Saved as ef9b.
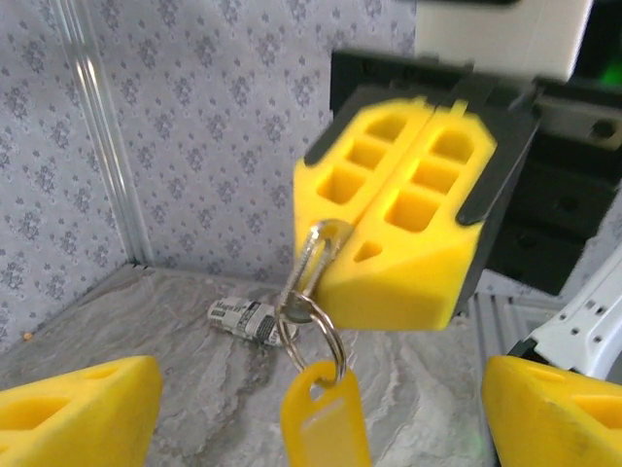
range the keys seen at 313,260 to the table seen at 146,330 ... 653 mm
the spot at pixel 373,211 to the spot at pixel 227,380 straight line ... 526 mm
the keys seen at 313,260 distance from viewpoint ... 83 mm
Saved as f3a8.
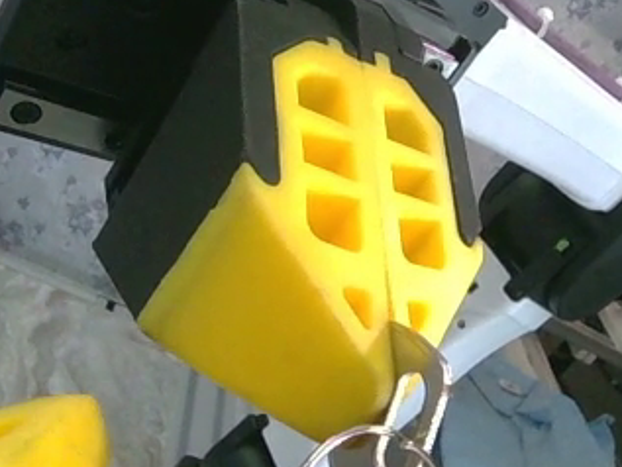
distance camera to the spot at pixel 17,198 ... 794 mm
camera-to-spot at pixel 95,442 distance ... 99 mm
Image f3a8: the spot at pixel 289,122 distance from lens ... 121 mm
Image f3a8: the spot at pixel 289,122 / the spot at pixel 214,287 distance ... 28 mm
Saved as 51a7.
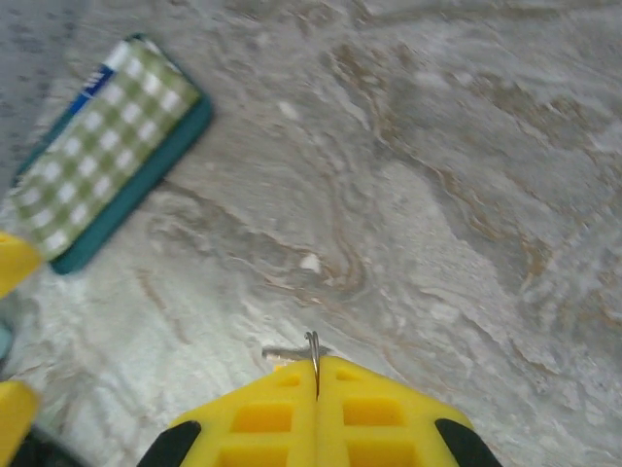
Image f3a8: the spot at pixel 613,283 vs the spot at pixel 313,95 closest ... the spot at pixel 313,95
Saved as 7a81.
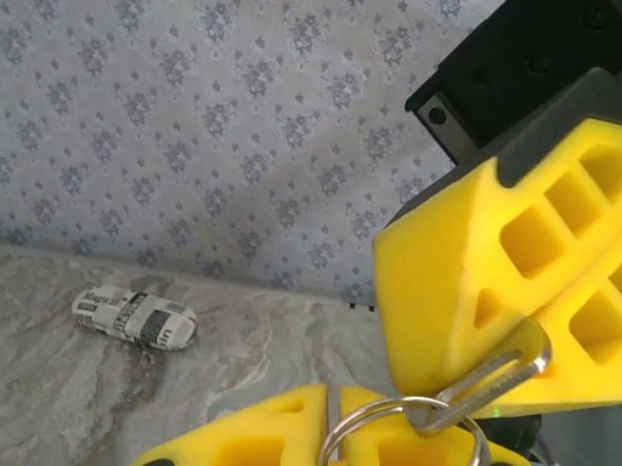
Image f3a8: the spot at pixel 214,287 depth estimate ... 119 mm
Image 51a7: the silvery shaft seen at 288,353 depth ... 371 mm
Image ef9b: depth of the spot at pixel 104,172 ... 789 mm
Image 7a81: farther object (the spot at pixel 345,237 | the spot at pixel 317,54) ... the spot at pixel 345,237
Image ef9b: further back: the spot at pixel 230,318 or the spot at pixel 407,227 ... the spot at pixel 230,318
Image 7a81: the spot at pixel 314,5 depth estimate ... 591 mm
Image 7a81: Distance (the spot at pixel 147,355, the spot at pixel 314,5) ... 477 mm
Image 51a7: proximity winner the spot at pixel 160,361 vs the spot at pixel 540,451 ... the spot at pixel 540,451
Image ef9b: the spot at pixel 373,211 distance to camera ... 90 mm
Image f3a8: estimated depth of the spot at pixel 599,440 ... 1075 mm
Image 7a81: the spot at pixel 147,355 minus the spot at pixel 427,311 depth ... 499 mm
